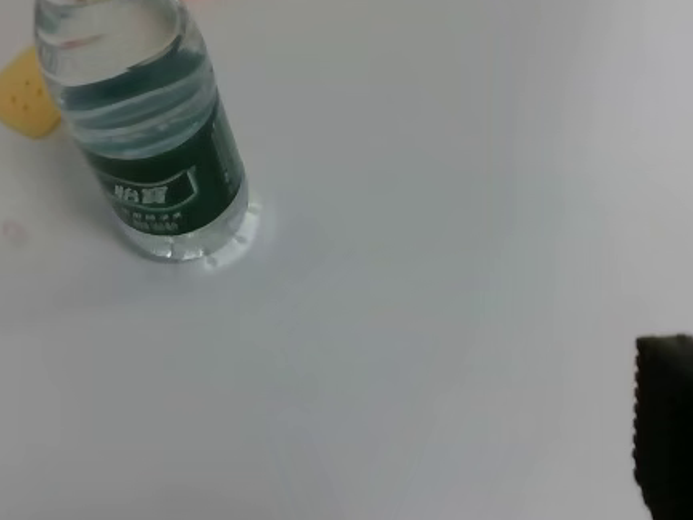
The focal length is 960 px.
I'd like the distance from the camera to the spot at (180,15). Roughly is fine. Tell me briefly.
0.34 meters.
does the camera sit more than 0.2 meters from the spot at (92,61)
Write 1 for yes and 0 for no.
1
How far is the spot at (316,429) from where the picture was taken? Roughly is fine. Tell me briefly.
Around 0.38 meters.
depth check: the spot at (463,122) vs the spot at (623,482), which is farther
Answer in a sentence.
The spot at (463,122) is more distant.
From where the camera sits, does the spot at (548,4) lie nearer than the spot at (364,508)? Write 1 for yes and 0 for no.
0
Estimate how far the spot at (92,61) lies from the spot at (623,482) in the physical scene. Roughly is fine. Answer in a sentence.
It comes to 0.24 meters.
